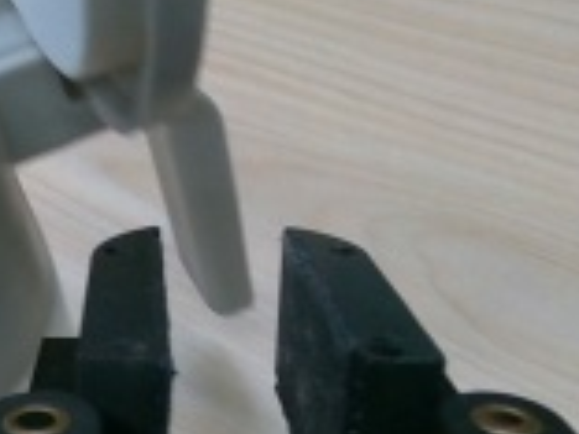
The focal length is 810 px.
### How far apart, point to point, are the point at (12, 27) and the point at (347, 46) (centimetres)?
about 17.0 cm

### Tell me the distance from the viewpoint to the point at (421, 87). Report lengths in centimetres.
about 24.9 cm

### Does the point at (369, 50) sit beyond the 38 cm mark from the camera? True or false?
false

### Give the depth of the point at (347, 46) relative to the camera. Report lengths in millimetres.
about 261 mm

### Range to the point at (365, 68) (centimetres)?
about 25.5 cm

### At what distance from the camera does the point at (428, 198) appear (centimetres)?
about 22.2 cm

